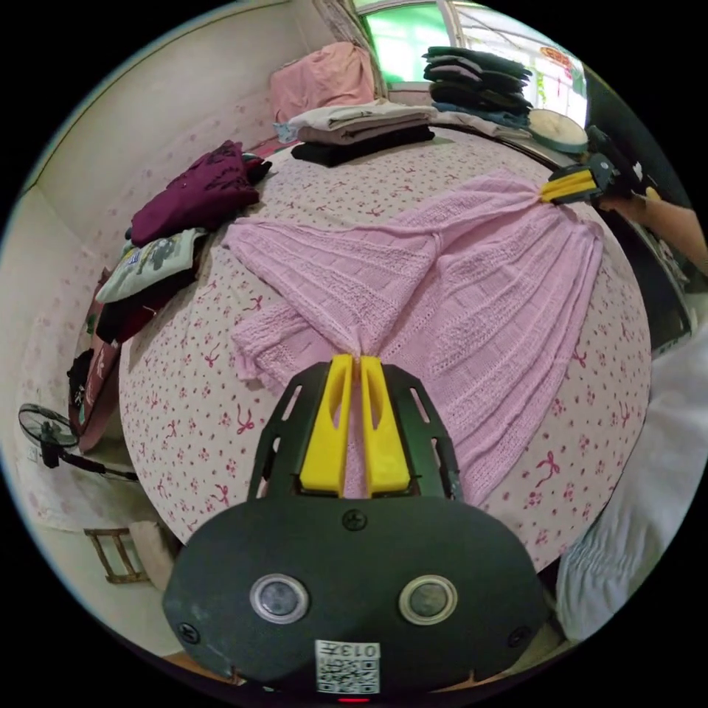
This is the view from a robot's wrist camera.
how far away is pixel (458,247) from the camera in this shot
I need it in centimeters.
Around 21.5 centimeters
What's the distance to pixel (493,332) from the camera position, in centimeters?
Around 16.8 centimeters
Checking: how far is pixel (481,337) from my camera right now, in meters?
Around 0.168 meters
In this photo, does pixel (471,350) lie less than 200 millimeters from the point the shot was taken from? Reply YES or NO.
YES
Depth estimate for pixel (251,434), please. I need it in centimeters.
Around 20.6 centimeters
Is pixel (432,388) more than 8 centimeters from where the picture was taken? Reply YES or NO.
YES
